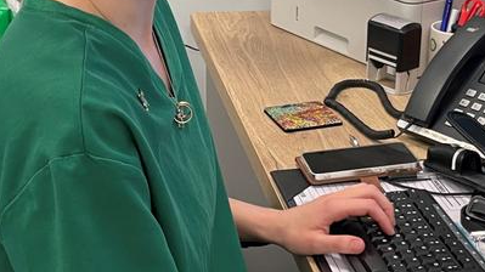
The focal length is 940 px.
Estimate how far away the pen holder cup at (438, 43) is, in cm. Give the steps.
Edge pixels: (452, 31), (427, 60)
Actual size ~ 6.5 cm
Size in the image = sqrt((452 - 427)**2 + (60 - 31)**2) = 38 px
Depth = focal length * actual size / size in the image = 940 * 6.5 / 38 = 160.8 cm
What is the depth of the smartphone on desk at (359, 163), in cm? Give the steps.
Edge pixels: (298, 167), (416, 158)
Actual size ~ 16.4 cm
Size in the image = sqrt((416 - 298)**2 + (167 - 158)**2) = 118 px
Depth = focal length * actual size / size in the image = 940 * 16.4 / 118 = 130.6 cm
